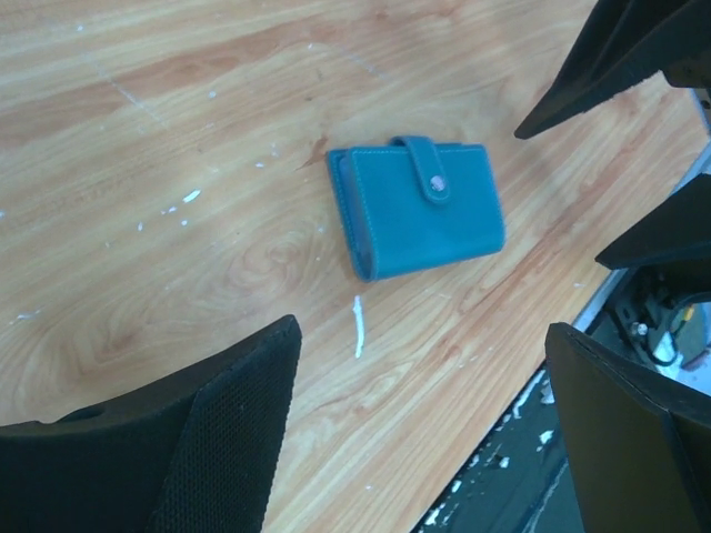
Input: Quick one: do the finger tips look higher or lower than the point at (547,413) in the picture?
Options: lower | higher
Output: higher
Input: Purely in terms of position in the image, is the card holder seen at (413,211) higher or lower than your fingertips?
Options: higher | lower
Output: higher
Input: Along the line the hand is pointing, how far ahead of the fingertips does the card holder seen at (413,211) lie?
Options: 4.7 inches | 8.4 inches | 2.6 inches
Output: 4.7 inches
